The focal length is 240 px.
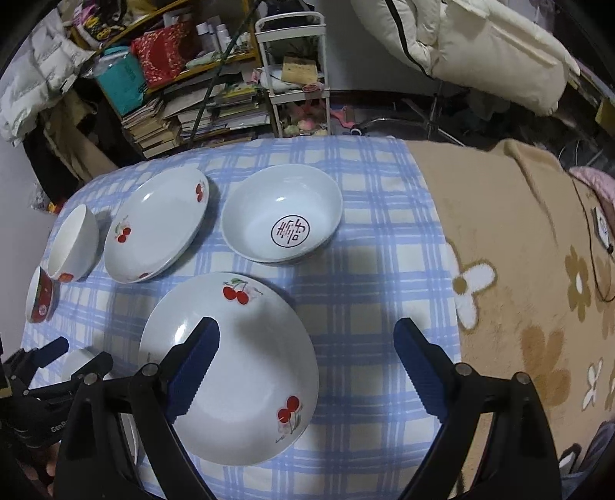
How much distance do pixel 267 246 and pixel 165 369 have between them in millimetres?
185

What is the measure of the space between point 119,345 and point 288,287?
0.768 feet

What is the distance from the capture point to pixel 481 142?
86.5 centimetres

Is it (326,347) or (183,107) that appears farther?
(183,107)

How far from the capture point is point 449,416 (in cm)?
4.6

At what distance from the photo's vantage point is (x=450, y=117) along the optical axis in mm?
960

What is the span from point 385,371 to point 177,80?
1.053 meters

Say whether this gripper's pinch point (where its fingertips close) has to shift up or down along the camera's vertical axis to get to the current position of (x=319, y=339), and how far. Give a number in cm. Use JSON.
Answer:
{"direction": "down", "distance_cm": 3.9}

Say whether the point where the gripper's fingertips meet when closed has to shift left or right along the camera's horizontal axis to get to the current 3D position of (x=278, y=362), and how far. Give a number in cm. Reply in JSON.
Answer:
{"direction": "left", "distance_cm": 2.7}

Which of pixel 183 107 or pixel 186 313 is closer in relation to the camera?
pixel 186 313

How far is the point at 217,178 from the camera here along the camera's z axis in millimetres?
306

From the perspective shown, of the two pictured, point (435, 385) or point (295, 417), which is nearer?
point (435, 385)

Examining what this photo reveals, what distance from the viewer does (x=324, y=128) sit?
841 millimetres

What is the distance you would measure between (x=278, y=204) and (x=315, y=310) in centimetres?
12.1

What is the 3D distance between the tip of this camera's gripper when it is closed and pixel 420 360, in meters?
0.067

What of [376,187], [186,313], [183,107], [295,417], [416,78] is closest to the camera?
[295,417]

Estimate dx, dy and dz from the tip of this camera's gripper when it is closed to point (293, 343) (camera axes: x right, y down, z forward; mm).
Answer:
(-13, 39, 65)

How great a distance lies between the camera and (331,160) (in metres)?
0.298

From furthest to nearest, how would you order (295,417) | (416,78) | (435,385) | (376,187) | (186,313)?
(416,78)
(376,187)
(186,313)
(295,417)
(435,385)

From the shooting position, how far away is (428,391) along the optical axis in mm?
68

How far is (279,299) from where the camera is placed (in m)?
0.201

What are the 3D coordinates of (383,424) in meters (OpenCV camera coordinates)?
(0.067, 0.149, 0.162)

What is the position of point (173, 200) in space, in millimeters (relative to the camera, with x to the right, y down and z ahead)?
(-194, -80, 301)

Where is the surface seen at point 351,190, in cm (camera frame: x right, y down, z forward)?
(5.3, -7.6, 27.0)

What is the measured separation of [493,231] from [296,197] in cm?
24.8

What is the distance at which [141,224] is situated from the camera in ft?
0.947

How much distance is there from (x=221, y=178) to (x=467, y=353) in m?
0.366
